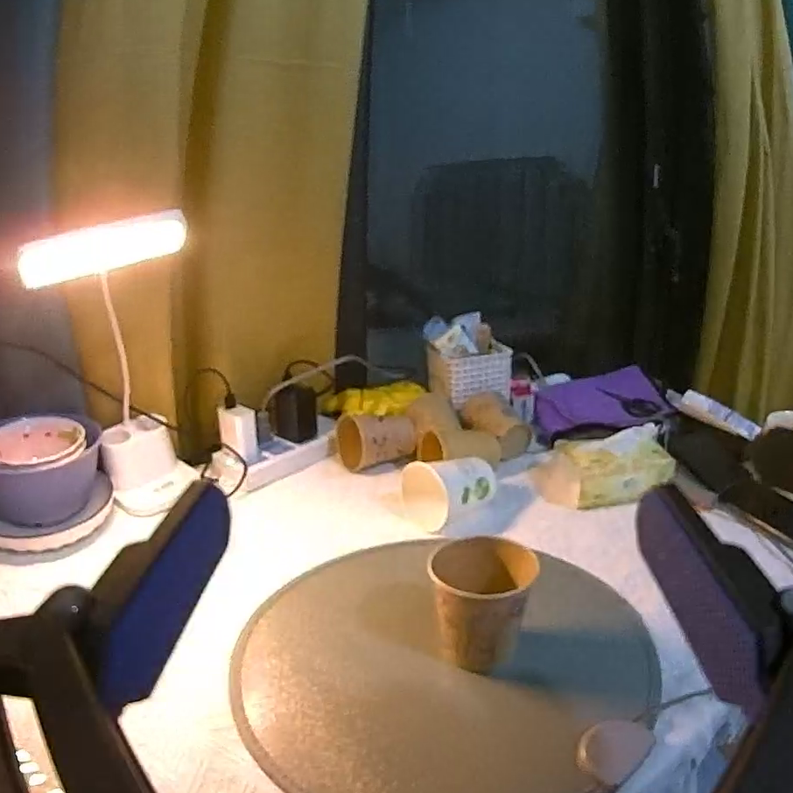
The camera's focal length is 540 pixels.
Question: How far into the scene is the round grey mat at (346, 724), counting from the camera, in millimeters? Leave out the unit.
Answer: 281

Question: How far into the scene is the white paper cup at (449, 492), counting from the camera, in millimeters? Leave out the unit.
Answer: 504

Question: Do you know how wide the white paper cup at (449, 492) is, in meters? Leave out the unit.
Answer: 0.06

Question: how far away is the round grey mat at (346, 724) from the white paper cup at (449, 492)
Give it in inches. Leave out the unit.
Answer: 10

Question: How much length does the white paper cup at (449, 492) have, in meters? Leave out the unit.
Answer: 0.10

